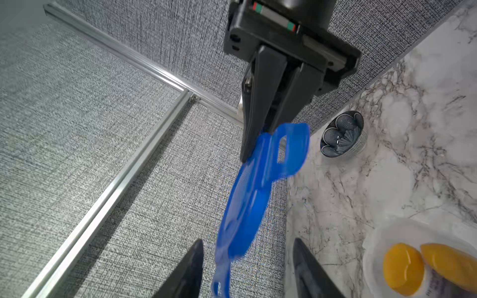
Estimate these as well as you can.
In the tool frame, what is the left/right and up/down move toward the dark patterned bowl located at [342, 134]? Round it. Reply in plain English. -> Move 25 cm to the right and 7 cm down.
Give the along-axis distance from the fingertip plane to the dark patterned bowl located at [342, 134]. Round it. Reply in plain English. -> Roughly 34 cm.
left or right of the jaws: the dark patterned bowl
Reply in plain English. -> Going by the photo, right.
